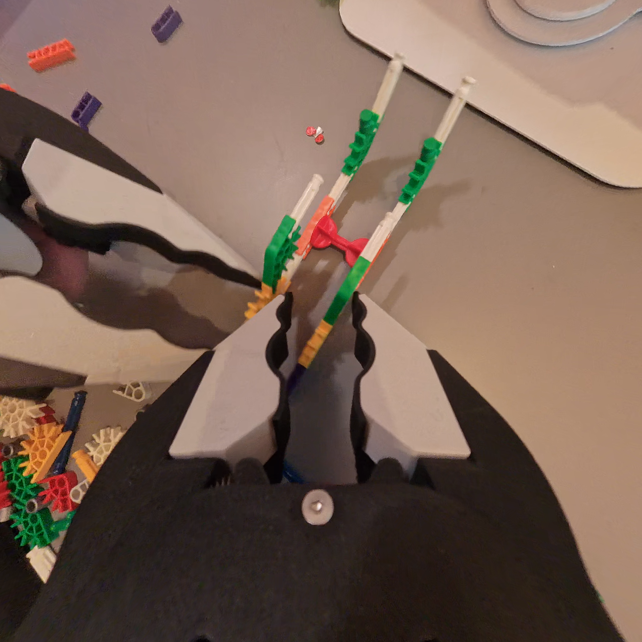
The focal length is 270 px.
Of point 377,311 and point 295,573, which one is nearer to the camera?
point 295,573

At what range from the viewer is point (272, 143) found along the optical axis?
18.2 cm

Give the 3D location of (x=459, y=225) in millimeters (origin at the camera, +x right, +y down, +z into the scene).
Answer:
(82, -56, 158)

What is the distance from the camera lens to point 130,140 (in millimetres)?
199

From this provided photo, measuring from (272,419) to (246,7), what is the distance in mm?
282

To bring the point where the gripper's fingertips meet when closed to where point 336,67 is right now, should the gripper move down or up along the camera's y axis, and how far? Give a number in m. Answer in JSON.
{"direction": "up", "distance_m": 0.154}

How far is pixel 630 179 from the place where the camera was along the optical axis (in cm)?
14.2

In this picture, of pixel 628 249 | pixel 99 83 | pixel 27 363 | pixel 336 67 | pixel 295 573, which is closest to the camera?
pixel 295 573

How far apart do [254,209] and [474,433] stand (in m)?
0.173

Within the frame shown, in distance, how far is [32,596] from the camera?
0.551 feet

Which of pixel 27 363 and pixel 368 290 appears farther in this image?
pixel 368 290

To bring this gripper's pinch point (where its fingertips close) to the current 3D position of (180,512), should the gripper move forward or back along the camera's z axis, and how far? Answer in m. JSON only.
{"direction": "back", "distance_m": 0.104}

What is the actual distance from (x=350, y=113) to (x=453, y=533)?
8.41 inches

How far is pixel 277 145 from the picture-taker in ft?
0.594

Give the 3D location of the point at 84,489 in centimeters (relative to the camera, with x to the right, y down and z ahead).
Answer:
(-15.5, 11.0, 17.6)

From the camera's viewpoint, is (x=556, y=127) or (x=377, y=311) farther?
(x=556, y=127)

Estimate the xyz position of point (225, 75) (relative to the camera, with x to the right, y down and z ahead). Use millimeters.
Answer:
(-68, -175, 192)

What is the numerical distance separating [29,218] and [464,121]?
0.228 metres

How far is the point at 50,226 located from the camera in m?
0.103

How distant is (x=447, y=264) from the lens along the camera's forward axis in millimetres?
157

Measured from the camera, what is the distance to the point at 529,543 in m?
0.048

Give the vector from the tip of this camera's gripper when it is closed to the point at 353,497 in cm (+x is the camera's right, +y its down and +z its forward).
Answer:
(0.6, 4.8, -10.2)

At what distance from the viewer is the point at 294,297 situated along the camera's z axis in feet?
0.559

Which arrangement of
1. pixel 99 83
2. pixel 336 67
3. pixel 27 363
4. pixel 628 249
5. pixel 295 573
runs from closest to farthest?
1. pixel 295 573
2. pixel 27 363
3. pixel 628 249
4. pixel 336 67
5. pixel 99 83

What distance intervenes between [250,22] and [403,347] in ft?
0.836

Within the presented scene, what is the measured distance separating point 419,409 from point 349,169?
0.441 feet

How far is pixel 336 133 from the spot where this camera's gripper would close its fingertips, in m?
0.110
